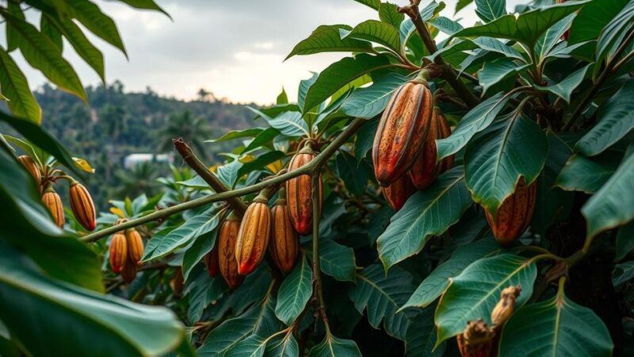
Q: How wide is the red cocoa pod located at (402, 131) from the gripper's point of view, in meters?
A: 0.080
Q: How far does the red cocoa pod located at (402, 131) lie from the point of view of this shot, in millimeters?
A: 1378
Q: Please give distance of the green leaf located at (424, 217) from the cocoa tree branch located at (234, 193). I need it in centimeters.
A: 36.2
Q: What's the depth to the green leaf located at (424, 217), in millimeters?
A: 1419
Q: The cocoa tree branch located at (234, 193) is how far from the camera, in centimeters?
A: 156.3
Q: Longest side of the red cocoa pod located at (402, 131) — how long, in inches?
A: 7.2
